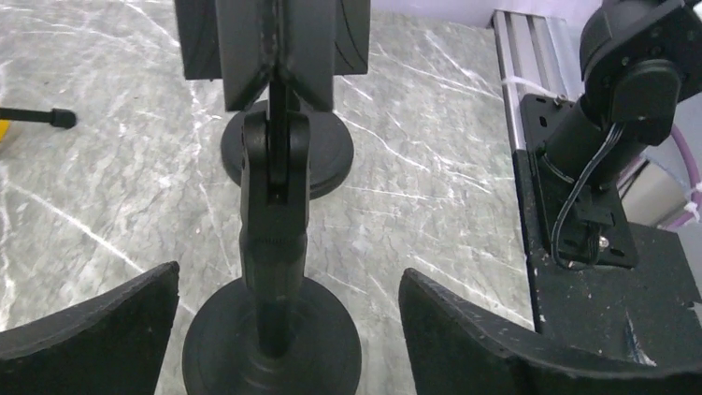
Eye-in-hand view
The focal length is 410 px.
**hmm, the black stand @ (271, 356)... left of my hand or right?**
That's left.

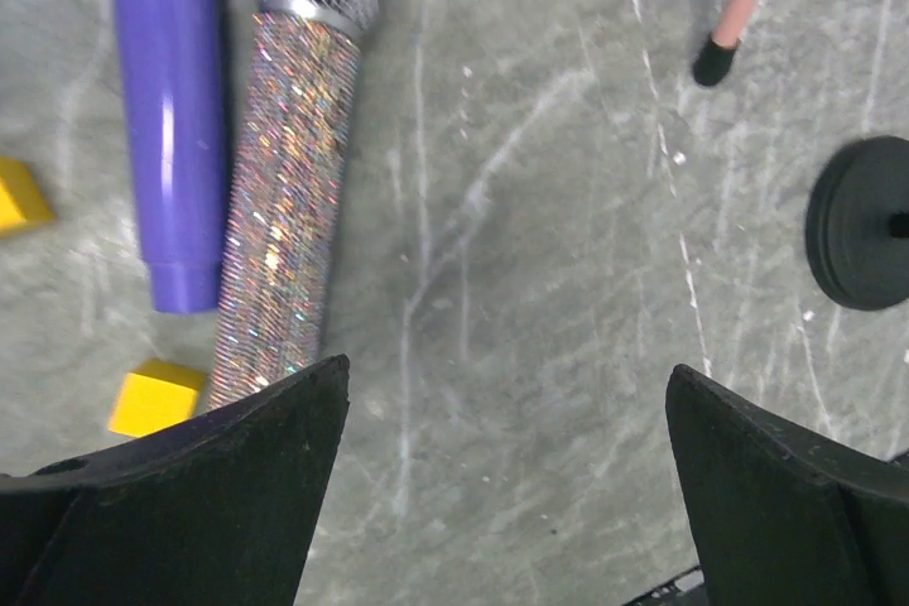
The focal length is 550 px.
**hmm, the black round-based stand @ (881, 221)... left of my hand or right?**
That's right.

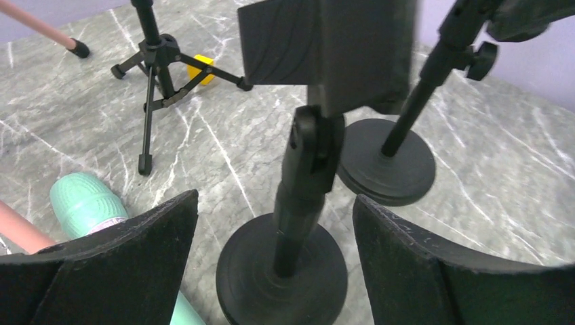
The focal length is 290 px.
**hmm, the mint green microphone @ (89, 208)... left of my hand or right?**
That's left.

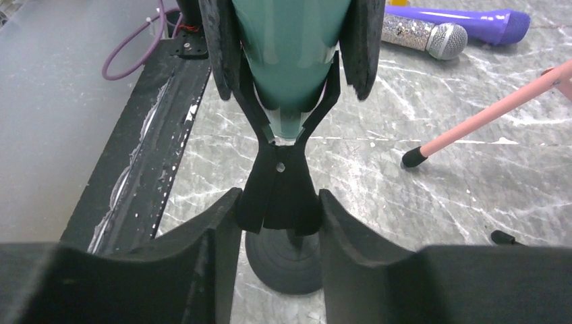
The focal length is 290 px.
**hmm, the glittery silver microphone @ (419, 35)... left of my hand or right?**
That's right.

